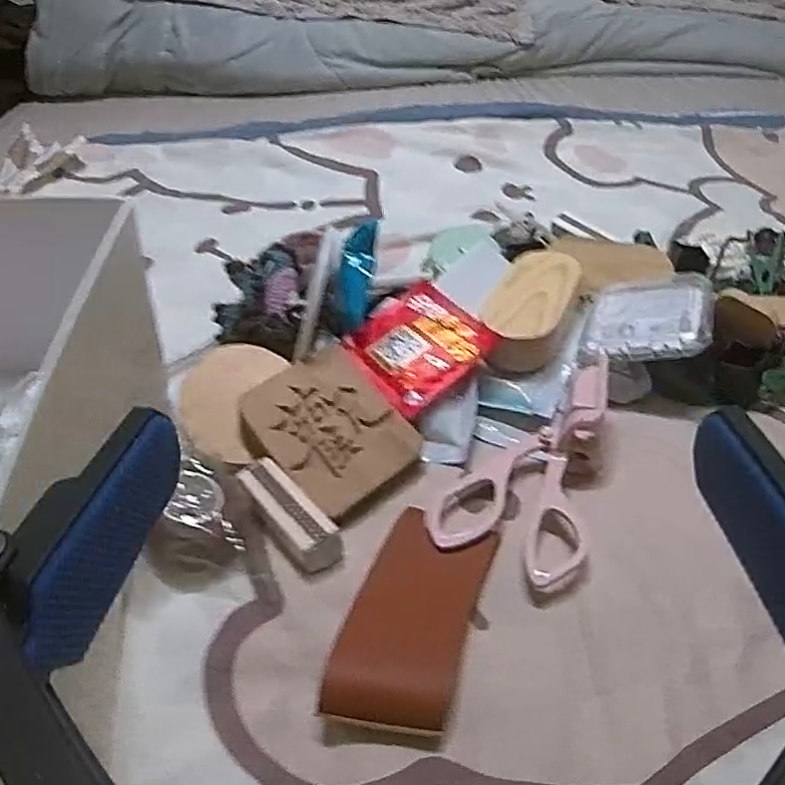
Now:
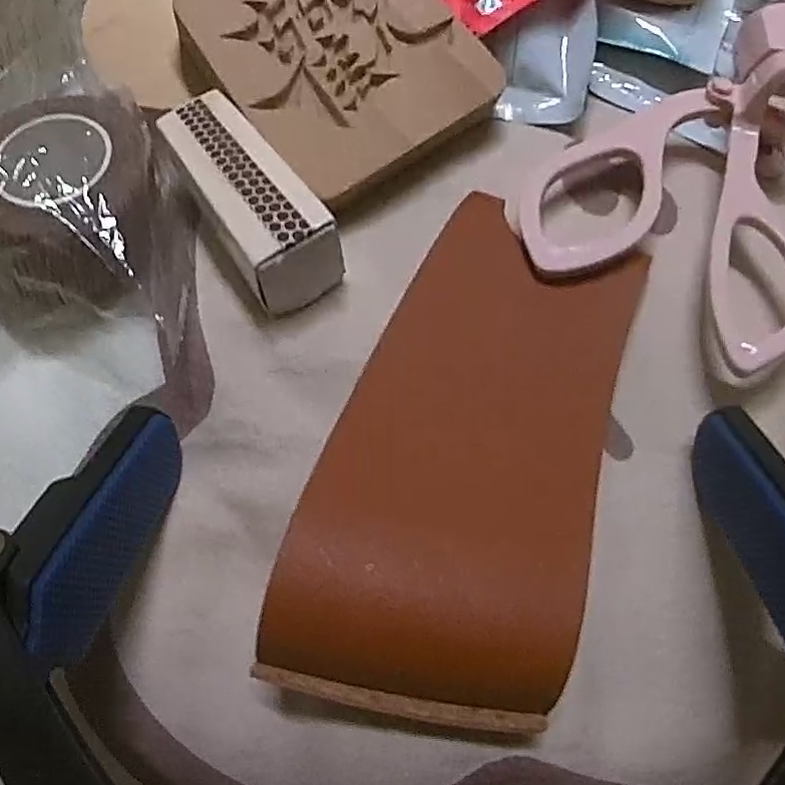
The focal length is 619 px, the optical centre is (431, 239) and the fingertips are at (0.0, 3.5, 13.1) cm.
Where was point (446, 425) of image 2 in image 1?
[394, 615]
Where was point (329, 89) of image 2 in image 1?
[328, 457]
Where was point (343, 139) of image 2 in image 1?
[338, 485]
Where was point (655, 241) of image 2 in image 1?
[504, 523]
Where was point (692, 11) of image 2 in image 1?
[544, 371]
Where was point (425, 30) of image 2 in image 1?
[378, 418]
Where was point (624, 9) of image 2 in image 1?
[499, 378]
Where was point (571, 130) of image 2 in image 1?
[463, 465]
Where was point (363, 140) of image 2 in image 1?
[348, 485]
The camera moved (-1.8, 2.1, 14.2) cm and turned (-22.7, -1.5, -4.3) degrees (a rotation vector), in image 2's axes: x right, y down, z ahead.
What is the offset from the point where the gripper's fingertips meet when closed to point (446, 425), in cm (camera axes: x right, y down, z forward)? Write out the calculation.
Same point in image 1: (394, 615)
Lens distortion: too large to triangulate
Estimated depth ≈ 9.9 cm
Right of the camera = (x - centre x) · depth / focal length = (446 - 431) · 9.9 / 619 = 0.2 cm
Down from the camera = (y - centre y) · depth / focal length = (425 - 239) · 9.9 / 619 = 3.0 cm
Offset = (right, down, depth) - fingertips = (0.2, 3.0, 9.9) - (0.0, 3.5, 13.1) = (0.2, -0.5, -3.2) cm
Would the fingertips close on that exact spot? maybe
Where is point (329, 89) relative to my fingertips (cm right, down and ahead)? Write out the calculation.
Same point in image 1: (328, 457)
Lens distortion: too large to triangulate
Estimated depth ≈ 14.5 cm
Right of the camera = (x - centre x) · depth / focal length = (329 - 431) · 14.5 / 619 = -2.4 cm
Down from the camera = (y - centre y) · depth / focal length = (89 - 239) · 14.5 / 619 = -3.5 cm
Offset = (right, down, depth) - fingertips = (-2.4, -3.5, 14.5) - (0.0, 3.5, 13.1) = (-2.4, -7.0, 1.4) cm
Would the fingertips close on that exact spot? no
